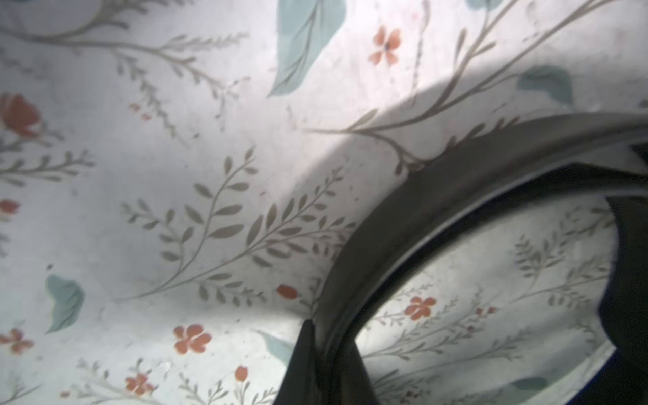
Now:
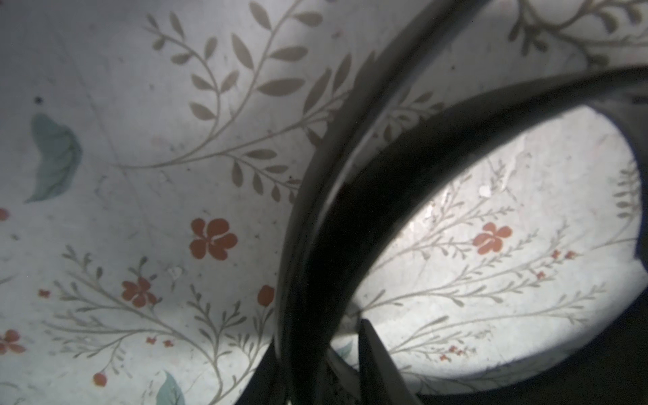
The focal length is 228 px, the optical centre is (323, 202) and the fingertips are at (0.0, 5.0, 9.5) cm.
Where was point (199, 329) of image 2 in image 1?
[191, 404]
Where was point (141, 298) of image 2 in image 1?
[141, 388]
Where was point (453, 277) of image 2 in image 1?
[395, 340]
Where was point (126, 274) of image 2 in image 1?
[127, 372]
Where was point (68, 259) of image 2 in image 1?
[81, 368]
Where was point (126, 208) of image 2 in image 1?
[121, 327]
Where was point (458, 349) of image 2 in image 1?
[414, 393]
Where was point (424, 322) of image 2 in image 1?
[378, 376]
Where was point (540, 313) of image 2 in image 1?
[479, 356]
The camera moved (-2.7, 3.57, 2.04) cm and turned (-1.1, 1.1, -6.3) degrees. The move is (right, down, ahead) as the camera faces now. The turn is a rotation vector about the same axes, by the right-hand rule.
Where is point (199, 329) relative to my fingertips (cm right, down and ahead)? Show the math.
In image 1: (191, 404)
Lens distortion: small, but non-square pixels can throw off triangulation
Estimated depth: about 9.2 cm
Right of the camera: about -5.1 cm
Down from the camera: about 4.8 cm
Offset = (right, down, depth) - fingertips = (-5.1, 4.8, 9.2) - (0.0, 5.0, 9.5) = (-5.1, -0.2, -0.3) cm
Between the fingers? no
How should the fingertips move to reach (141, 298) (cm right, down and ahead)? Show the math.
In image 1: (141, 388)
Lens distortion: small, but non-square pixels can throw off triangulation
Estimated depth: about 8.6 cm
Right of the camera: about -6.9 cm
Down from the camera: about 3.4 cm
Offset = (right, down, depth) - fingertips = (-6.9, 3.4, 8.6) - (0.0, 5.0, 9.5) = (-6.9, -1.6, -0.9) cm
Between the fingers? no
